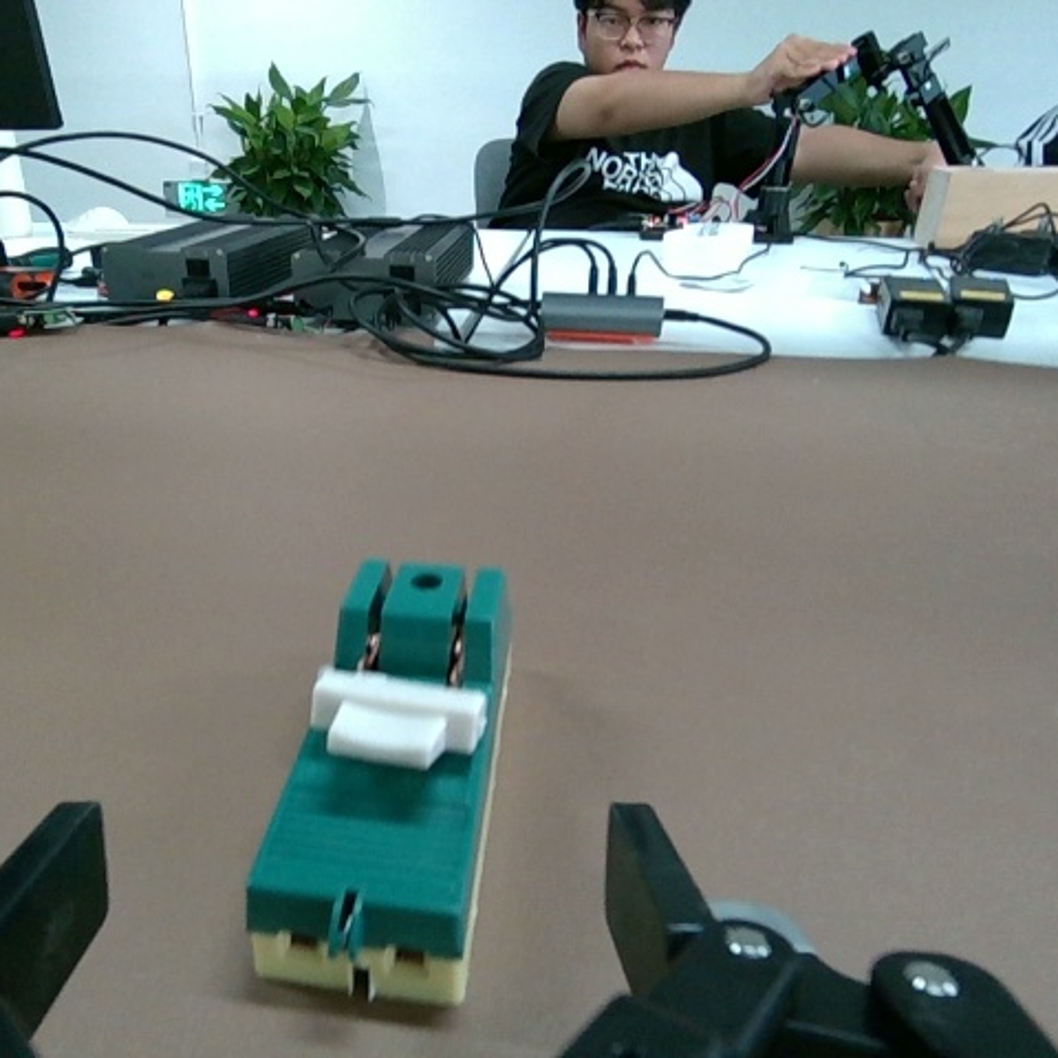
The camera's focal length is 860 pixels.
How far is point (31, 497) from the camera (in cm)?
40.0
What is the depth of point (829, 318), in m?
0.74
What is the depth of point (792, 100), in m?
1.16
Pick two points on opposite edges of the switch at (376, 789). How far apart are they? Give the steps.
Physical span: about 10.7 cm
Opposite edges: (349, 992), (407, 562)
Apparent span = sqrt((407 - 349)^2 + (992 - 562)^2) = 434 px
